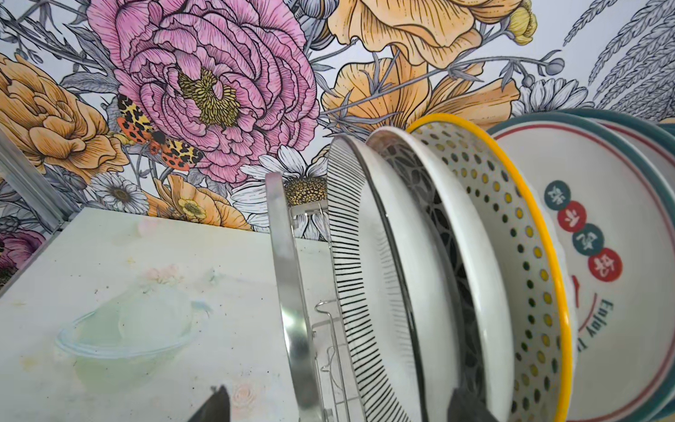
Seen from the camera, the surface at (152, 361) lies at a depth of 522 mm.
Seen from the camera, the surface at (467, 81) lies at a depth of 437 mm.
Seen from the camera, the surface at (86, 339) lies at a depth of 546 mm.
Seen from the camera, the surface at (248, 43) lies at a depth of 449 mm.
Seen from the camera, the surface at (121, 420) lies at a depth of 462 mm.
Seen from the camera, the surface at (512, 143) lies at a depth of 223 mm.
